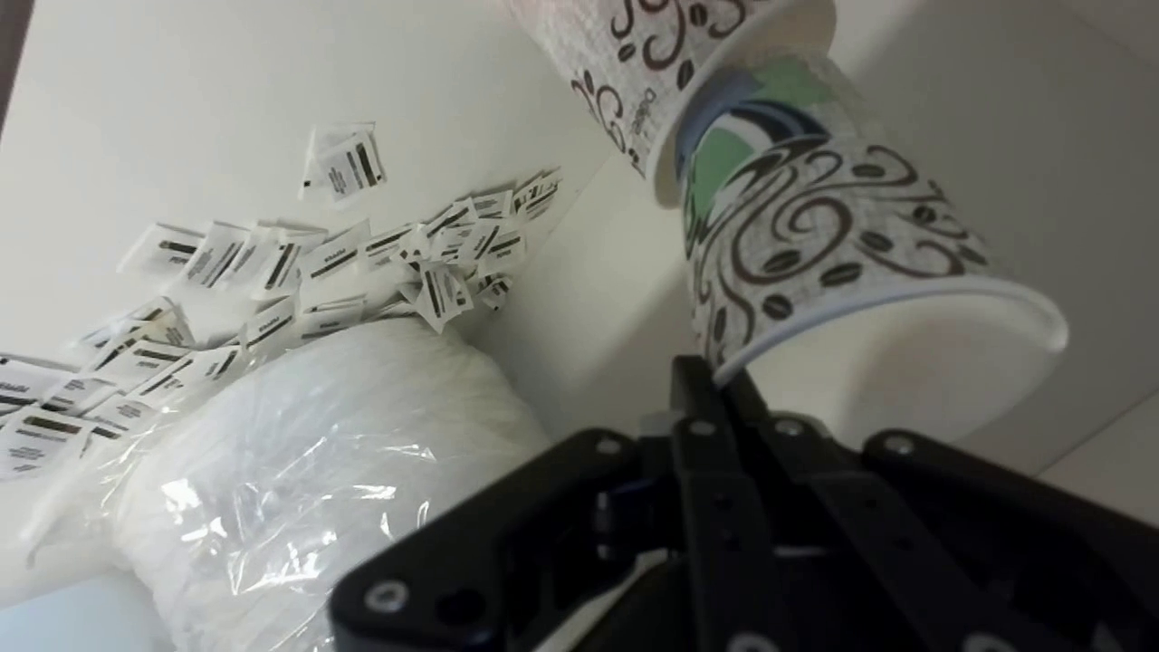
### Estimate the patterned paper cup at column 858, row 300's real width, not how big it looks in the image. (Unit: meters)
0.068 m

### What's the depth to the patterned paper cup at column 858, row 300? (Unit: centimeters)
12.9 cm

